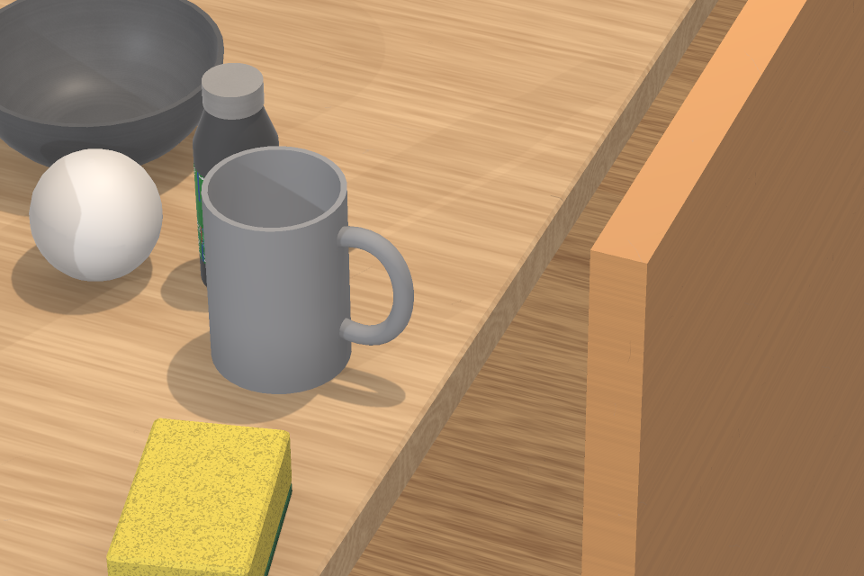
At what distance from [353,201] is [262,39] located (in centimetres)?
16.3

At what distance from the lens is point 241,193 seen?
160.5 cm

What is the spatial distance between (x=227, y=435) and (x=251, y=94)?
179mm

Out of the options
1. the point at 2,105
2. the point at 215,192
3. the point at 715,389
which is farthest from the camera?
the point at 2,105

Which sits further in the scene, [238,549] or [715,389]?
[238,549]

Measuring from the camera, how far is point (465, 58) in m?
1.833

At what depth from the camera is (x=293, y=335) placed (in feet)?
5.190

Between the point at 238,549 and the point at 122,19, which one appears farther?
the point at 122,19

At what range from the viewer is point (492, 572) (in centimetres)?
278.1

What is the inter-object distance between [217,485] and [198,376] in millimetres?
130

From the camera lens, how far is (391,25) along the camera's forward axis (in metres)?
1.860

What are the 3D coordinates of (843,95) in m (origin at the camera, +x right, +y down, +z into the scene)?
(0.164, -0.076, 1.317)

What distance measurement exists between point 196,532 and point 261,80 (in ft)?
0.826

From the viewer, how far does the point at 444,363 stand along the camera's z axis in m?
1.621

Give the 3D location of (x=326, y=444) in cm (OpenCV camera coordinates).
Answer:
(-5.0, 7.4, 157.3)

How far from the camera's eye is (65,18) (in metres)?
1.796

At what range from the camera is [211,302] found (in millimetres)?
1595
